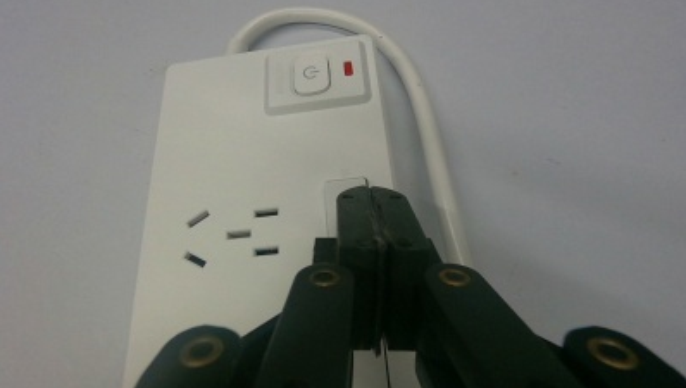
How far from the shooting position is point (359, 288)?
78 millimetres

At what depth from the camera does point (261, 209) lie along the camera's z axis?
121 mm

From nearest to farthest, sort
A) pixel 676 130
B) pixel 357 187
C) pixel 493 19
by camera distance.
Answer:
pixel 357 187 → pixel 676 130 → pixel 493 19

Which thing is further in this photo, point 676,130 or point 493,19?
point 493,19

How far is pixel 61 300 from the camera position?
0.142 metres

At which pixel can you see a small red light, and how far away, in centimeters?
[350,69], 13.6 centimeters

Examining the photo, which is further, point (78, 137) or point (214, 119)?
point (78, 137)

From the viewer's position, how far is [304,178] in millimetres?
123

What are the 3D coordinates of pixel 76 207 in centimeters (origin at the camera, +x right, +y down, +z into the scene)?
(-11.4, 0.6, 15.8)

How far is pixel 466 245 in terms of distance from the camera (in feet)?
0.375

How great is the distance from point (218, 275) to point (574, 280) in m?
0.116

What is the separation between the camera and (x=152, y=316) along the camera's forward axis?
0.112 m

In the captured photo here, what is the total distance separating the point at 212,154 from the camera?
0.131 metres

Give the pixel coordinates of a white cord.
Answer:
[419, 100]

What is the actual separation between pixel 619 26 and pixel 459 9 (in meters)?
0.067

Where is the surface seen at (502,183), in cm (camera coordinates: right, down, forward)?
(6.0, -0.4, 14.1)

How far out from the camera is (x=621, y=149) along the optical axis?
14.1cm

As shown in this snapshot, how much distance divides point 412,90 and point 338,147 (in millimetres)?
47

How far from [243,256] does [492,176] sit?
9.5cm

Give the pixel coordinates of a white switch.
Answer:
(312, 75)
